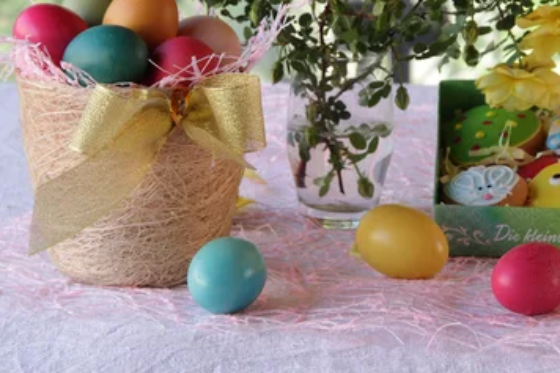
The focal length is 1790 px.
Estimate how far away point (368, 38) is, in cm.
111.9
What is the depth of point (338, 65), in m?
1.14
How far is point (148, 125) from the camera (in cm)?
103.4
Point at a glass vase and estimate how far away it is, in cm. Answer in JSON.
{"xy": [342, 144], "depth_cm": 115.6}
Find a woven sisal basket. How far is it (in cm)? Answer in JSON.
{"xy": [147, 213], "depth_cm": 106.0}
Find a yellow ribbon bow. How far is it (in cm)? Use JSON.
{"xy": [136, 147], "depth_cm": 103.5}
